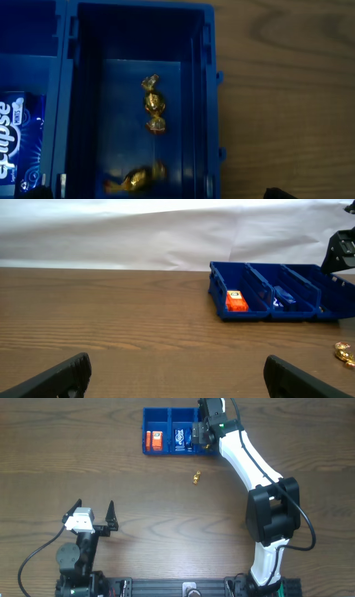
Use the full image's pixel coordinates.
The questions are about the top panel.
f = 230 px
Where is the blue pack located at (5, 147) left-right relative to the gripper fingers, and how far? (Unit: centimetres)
left 12.8
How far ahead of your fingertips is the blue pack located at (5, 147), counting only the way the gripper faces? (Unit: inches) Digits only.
2.9
